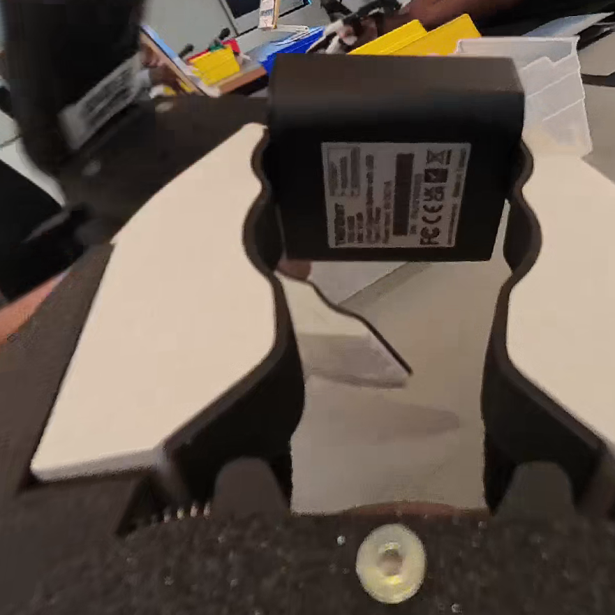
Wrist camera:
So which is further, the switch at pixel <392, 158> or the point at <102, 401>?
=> the switch at pixel <392, 158>
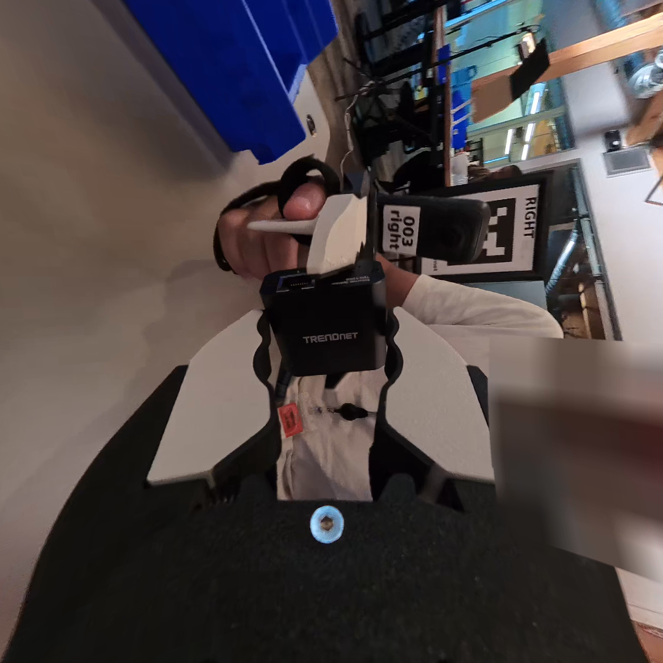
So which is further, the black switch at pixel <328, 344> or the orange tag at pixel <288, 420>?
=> the orange tag
